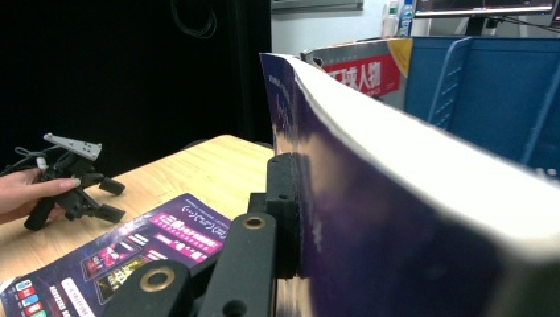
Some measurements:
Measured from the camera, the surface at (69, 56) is 119.9 cm away.
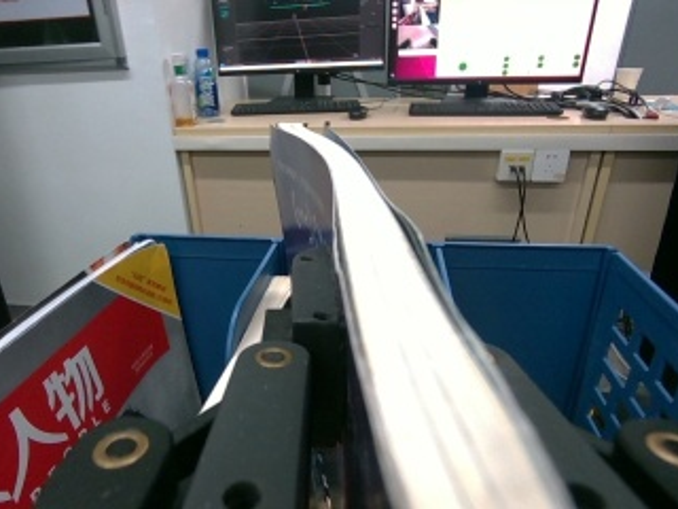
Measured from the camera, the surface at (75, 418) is 18.5 cm away.
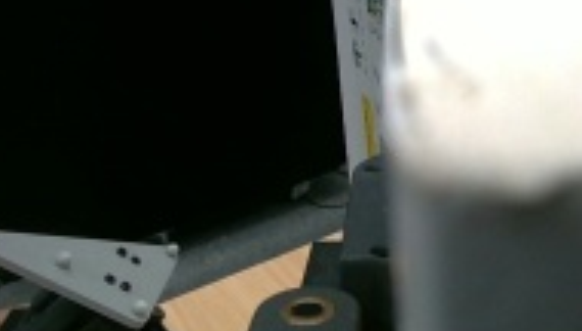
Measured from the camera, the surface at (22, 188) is 135.2 cm away.
